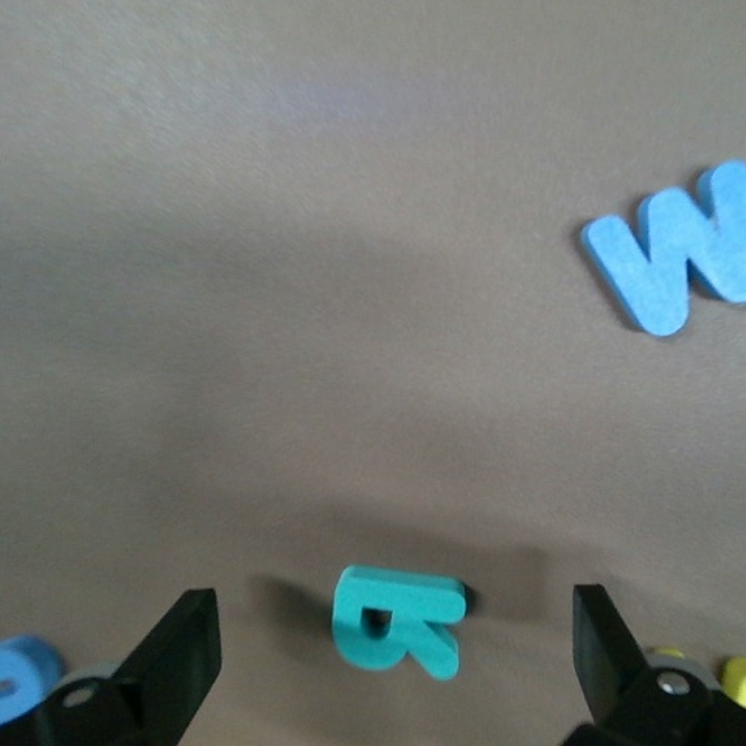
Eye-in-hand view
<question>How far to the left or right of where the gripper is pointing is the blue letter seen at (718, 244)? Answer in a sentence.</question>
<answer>For the fingers to line up with the blue letter seen at (718, 244), the hand should shift 7.5 centimeters to the right.</answer>
